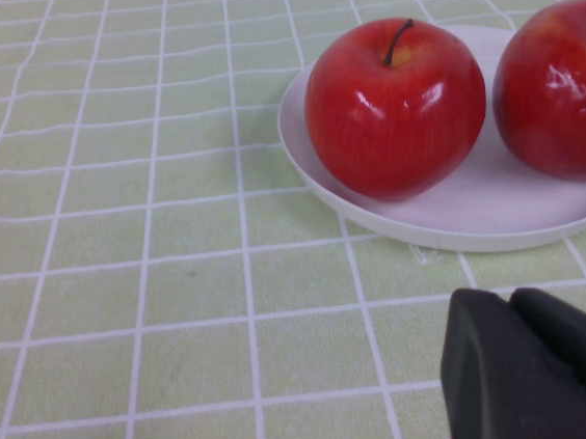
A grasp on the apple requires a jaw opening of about 81 mm.
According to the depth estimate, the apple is 262 mm from the camera.
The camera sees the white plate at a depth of 297 mm.
